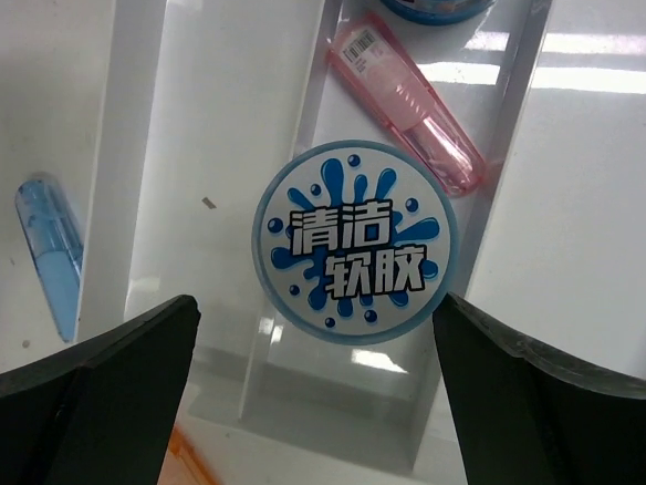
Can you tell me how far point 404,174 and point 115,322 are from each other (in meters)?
0.179

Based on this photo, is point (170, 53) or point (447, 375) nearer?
point (447, 375)

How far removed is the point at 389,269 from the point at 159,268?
141mm

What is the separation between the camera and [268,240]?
5.48 inches

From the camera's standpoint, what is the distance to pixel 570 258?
19.5 cm

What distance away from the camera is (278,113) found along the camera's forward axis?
207 millimetres

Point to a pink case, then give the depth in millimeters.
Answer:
(407, 101), 184 millimeters

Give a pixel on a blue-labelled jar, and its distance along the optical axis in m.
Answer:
(355, 254), 0.136 m

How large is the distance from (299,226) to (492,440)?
79 millimetres

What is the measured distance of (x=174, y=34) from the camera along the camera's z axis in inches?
8.17

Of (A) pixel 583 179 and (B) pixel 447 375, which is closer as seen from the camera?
(B) pixel 447 375

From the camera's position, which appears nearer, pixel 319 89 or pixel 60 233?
pixel 319 89

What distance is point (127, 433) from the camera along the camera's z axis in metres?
0.099

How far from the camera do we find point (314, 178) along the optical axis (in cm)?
13.7

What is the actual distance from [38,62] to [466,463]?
10.09 inches

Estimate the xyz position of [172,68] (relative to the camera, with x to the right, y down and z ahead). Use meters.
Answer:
(-0.073, -0.084, 0.210)

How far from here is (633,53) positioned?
7.00 inches

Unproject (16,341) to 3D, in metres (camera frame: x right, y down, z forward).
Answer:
(-0.175, 0.056, 0.248)

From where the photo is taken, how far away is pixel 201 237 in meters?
0.223
